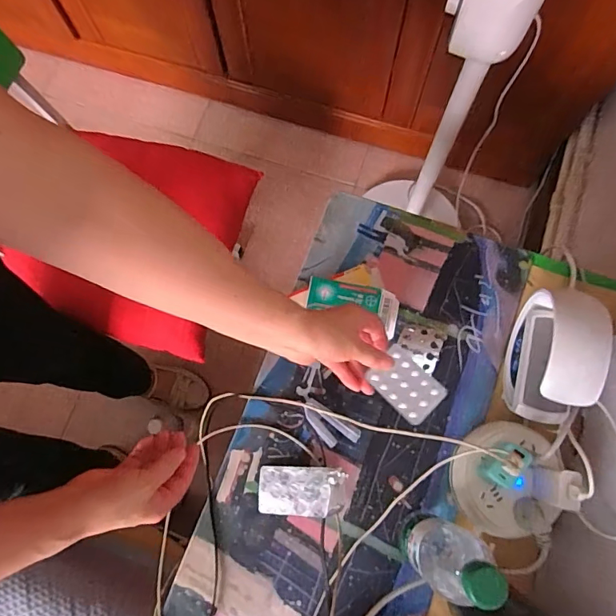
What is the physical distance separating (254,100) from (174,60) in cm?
24.6

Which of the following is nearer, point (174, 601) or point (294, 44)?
point (174, 601)

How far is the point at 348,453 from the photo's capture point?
0.569 m

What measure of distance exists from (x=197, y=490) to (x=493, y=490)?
91.6 centimetres

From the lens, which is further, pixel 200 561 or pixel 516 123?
pixel 516 123

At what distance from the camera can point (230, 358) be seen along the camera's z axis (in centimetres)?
117.4

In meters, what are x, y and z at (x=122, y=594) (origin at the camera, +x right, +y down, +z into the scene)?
(-0.298, 0.463, 0.689)

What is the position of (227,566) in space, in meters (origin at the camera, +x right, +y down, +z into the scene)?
(-0.099, 0.320, 0.530)

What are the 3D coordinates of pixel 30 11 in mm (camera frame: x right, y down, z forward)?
(-735, -779, 1243)

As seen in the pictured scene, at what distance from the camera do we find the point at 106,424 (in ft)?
4.053

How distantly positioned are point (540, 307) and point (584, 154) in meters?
0.709

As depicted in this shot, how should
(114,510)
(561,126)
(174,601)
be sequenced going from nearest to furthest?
(114,510), (174,601), (561,126)

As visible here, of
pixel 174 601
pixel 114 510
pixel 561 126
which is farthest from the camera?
pixel 561 126

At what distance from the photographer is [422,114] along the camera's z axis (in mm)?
1202

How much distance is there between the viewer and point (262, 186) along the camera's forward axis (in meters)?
1.445

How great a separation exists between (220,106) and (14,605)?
133.3cm

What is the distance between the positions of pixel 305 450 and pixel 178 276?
0.312 meters

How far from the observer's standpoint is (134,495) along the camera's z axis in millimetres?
417

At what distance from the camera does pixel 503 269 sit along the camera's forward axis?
632 mm

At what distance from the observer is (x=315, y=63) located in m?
1.215

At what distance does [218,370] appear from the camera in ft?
3.815

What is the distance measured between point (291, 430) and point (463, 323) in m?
0.275

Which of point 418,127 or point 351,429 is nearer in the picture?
point 351,429
